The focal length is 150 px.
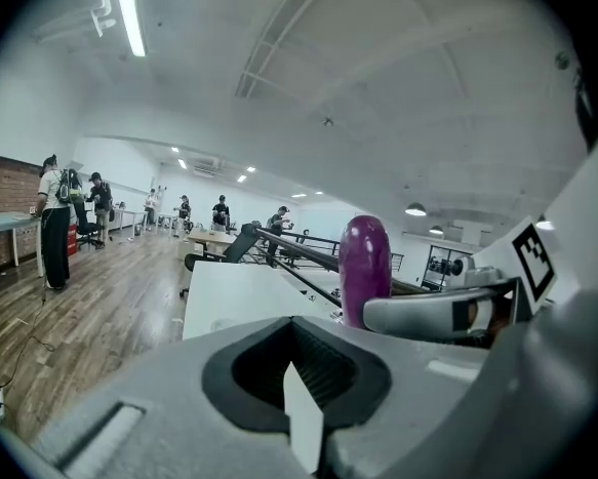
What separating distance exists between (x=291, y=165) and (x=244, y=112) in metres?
1.464

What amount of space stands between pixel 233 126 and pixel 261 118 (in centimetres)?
58.1

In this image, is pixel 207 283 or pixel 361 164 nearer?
pixel 207 283

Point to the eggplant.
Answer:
(365, 255)

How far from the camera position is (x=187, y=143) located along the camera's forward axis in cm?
204.4

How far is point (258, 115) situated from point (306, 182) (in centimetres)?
180.0

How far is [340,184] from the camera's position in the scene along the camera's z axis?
4075 mm

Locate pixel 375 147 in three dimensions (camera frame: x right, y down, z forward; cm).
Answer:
(170.1, -203.6, 296.0)

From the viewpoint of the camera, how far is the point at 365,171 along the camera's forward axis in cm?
377.4

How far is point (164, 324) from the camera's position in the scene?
1101 millimetres

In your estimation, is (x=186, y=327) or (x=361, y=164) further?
(x=361, y=164)

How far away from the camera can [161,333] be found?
97.7 centimetres

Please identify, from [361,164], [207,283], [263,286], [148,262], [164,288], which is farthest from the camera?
[361,164]

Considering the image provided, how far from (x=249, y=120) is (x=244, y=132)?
10.91 inches

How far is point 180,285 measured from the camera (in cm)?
189.9

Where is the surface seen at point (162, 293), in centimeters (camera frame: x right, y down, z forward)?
(-178.5, 70.7, 154.6)

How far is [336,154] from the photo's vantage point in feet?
10.883

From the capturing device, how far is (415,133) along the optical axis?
2.335 metres
